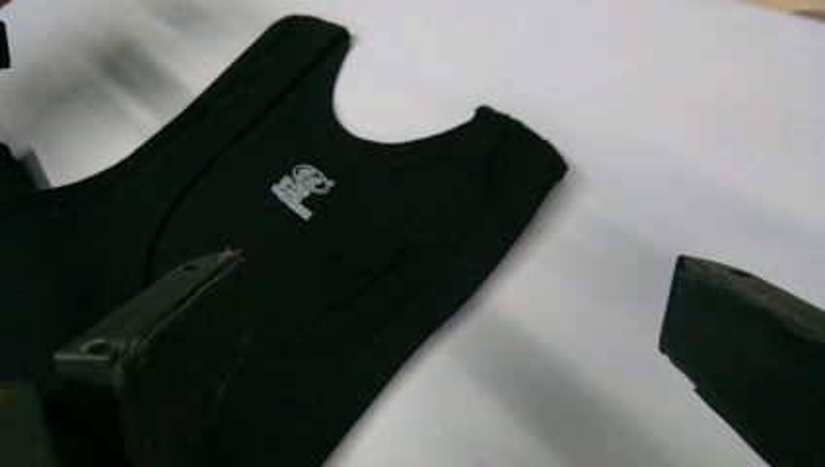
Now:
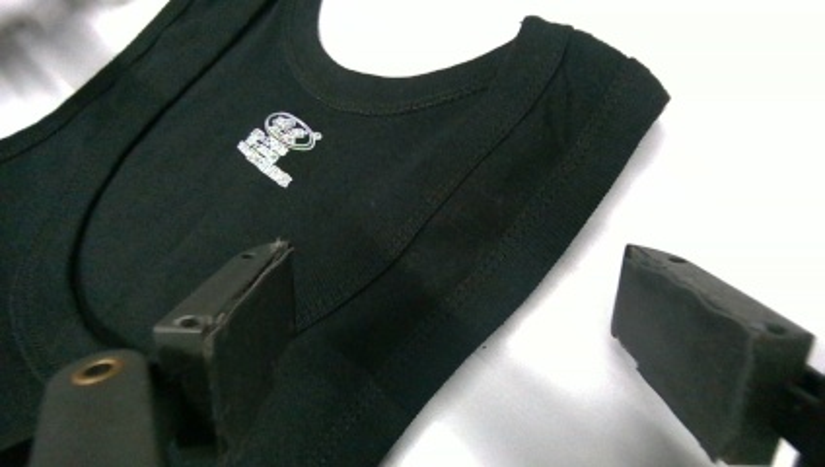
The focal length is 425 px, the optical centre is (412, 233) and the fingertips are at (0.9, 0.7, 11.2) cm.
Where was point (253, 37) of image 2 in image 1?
[284, 107]
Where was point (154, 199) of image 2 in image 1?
[208, 226]
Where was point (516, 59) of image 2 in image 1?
[471, 135]
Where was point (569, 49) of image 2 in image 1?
[505, 131]
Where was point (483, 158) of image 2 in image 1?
[445, 204]
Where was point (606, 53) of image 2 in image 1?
[529, 135]
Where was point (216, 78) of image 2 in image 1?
[256, 137]
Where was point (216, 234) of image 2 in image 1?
[254, 253]
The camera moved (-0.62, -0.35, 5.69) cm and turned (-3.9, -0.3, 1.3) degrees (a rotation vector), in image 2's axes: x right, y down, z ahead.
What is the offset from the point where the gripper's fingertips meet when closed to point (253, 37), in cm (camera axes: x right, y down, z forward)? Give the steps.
In image 1: (284, 107)
Lens distortion: small
With the camera's turn undone = (284, 107) rotated by (3.9, 0.3, -1.3) degrees = (280, 78)
Shift in y = 78 - 37 = 41 px
Pixels from centre = 78 - 233 = -155 px
Depth = (focal length × move down - pixels from centre × move ahead) / shift = (425 × (-0.35) - (-155) × 5.69) / 41 = (-148.75 - (-881.95)) / 41 = 733.2 / 41 = 17.9 cm
Right of the camera = (x - centre x) × depth / focal length = (253 - 412) × 17.9 / 425 = -6.7 cm
Down from the camera = (y - centre y) × depth / focal length = (37 - 233) × 17.9 / 425 = -8.3 cm
From the fingertips = (right, down, depth) - fingertips = (-6.7, -8.3, 17.9) - (0.9, 0.7, 11.2) = (-7.6, -9.0, 6.7) cm
Would closing now pinch that exact spot? no
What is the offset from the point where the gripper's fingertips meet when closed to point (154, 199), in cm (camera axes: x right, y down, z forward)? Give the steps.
In image 1: (208, 226)
Lens distortion: small
With the camera's turn undone = (208, 226) rotated by (3.9, 0.3, -1.3) degrees = (210, 202)
Shift in x = 210 - 154 = 56 px
Pixels from centre = 210 - 412 = -202 px
Depth = (focal length × move right - pixels from centre × move ahead) / shift = (425 × (-0.62) - (-202) × 5.69) / 56 = (-263.5 - (-1149.38)) / 56 = 885.88 / 56 = 15.8 cm
Right of the camera = (x - centre x) × depth / focal length = (154 - 412) × 15.8 / 425 = -9.6 cm
Down from the camera = (y - centre y) × depth / focal length = (199 - 233) × 15.8 / 425 = -1.3 cm
From the fingertips = (right, down, depth) - fingertips = (-9.6, -1.3, 15.8) - (0.9, 0.7, 11.2) = (-10.5, -2.0, 4.6) cm
Would closing now pinch that exact spot? no
